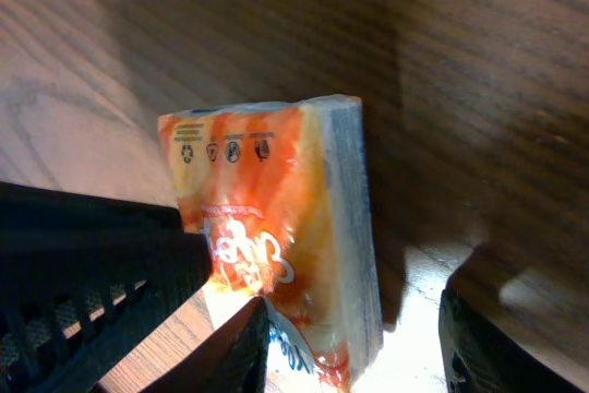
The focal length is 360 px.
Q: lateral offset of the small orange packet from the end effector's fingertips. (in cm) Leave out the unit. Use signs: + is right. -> -1.6
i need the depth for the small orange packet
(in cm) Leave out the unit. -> 7.5
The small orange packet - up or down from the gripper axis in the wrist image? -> up
